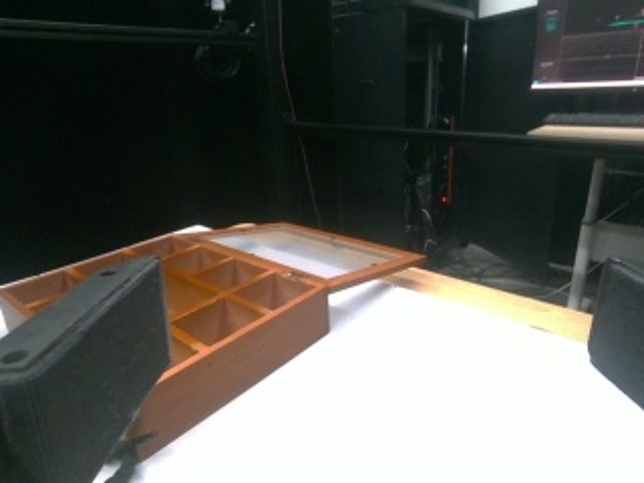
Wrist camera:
- lens-to-point x=602, y=395 distance: 1.1 feet
- range to point x=212, y=97: 4.3 feet
- point x=431, y=351 / point x=248, y=137 distance: 3.9 feet
